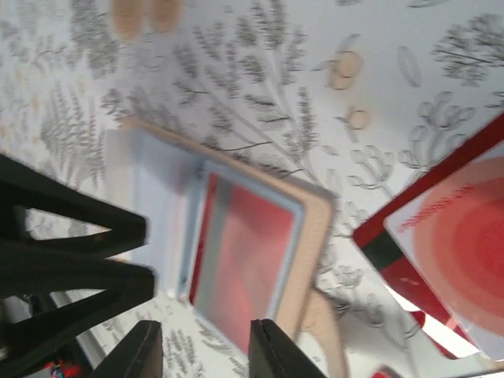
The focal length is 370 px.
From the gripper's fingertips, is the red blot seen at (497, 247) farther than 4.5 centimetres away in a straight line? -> Yes.
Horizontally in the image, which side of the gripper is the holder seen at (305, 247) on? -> right
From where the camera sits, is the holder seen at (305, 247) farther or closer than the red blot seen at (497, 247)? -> farther
